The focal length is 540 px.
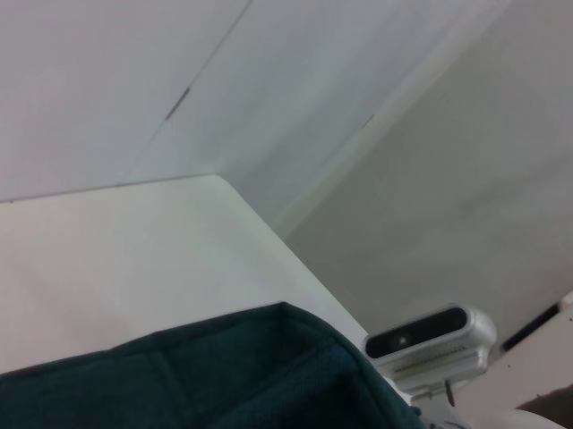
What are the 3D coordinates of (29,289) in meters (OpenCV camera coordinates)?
(-0.205, 0.059, 0.449)

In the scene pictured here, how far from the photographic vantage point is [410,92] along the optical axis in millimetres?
1334

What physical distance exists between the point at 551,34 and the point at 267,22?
105.9cm

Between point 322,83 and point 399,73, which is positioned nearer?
point 322,83

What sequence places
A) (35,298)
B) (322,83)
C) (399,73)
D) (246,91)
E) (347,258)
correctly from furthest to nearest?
1. (347,258)
2. (399,73)
3. (322,83)
4. (246,91)
5. (35,298)

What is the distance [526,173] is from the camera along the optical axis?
1.44 metres

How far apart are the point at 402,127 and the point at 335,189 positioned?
26.8cm

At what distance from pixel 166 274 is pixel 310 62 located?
342mm

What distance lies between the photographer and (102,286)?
50.6 cm

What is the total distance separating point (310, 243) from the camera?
5.634 feet

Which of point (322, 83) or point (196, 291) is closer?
point (196, 291)

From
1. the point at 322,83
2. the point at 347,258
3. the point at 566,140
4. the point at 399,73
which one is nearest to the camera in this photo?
the point at 322,83

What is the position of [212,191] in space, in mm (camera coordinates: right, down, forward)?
(-98, -36, 778)

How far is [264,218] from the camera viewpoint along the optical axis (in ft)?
4.27

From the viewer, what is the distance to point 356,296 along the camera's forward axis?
1.69m

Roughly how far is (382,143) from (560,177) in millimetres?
465

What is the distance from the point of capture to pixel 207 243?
2.228 ft

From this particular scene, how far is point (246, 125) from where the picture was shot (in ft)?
2.44

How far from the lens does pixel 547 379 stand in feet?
4.97

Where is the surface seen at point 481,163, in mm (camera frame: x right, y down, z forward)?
(537, -146, 1474)

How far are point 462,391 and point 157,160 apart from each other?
1.34m

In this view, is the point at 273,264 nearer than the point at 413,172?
Yes

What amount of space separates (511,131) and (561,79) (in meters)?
0.17
